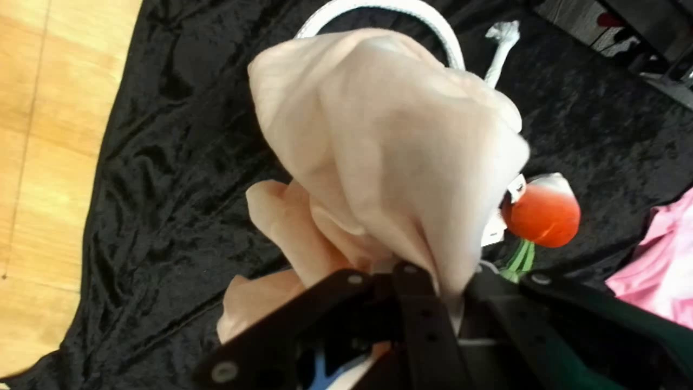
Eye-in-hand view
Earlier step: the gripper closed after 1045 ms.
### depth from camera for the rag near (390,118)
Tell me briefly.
That's 14.3 cm.

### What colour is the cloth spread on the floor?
The cloth spread on the floor is black.

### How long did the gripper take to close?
The gripper took 1045 ms to close.

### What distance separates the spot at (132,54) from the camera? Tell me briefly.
Close to 34.9 cm.

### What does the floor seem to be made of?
Light wood

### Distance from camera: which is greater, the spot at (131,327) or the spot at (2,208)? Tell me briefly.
The more distant is the spot at (131,327).

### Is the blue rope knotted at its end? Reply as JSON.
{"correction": "The rope is white, not blue."}

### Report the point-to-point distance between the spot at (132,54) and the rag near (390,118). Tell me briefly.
It's about 30.6 cm.

